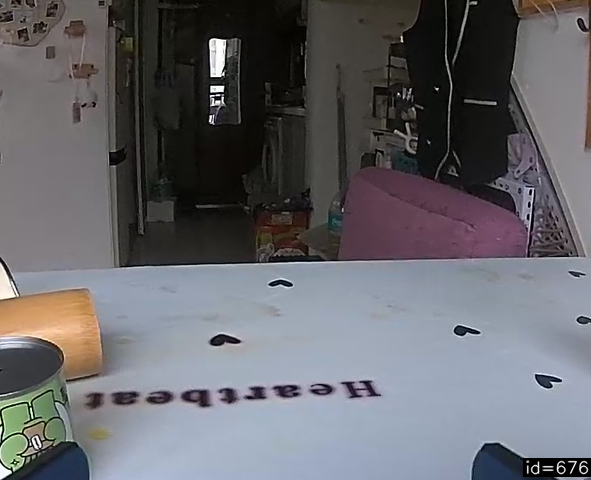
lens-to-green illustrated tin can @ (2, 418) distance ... 242 mm.
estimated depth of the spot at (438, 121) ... 1329 mm.
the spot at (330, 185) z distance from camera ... 2983 mm.
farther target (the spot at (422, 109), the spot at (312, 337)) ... The spot at (422, 109).
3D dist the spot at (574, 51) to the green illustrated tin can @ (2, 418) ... 977 mm.
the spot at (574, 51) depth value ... 880 mm.
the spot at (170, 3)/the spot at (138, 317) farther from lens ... The spot at (170, 3).
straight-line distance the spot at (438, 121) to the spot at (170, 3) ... 3550 mm.
